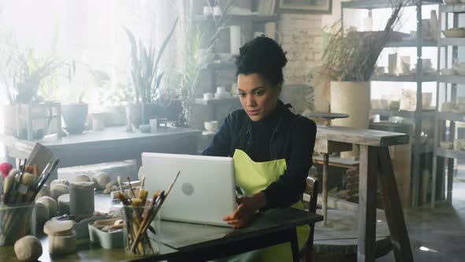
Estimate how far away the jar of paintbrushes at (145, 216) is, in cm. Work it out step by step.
Opposite edges: (178, 170), (150, 254)
Actual span ~ 24.0 cm
Span in pixels = sqrt((178 - 150)**2 + (254 - 170)**2) = 89 px
Focal length ~ 570 px
Depth = focal length * actual span / span in pixels = 570 * 24.0 / 89 = 153.7 cm
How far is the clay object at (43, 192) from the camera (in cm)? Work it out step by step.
Opposite edges: (36, 195), (50, 195)
Actual span ~ 5.1 cm
Span in pixels = 50 - 36 = 14 px
Depth = focal length * actual span / span in pixels = 570 * 5.1 / 14 = 207.6 cm
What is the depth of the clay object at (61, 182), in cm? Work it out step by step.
Opposite edges: (50, 183), (69, 183)
Actual span ~ 7.4 cm
Span in pixels = 69 - 50 = 19 px
Depth = focal length * actual span / span in pixels = 570 * 7.4 / 19 = 222.0 cm
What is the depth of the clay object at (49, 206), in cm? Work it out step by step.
Opposite edges: (40, 196), (55, 214)
Actual span ~ 8.1 cm
Span in pixels = sqrt((55 - 40)**2 + (214 - 196)**2) = 23 px
Depth = focal length * actual span / span in pixels = 570 * 8.1 / 23 = 200.7 cm
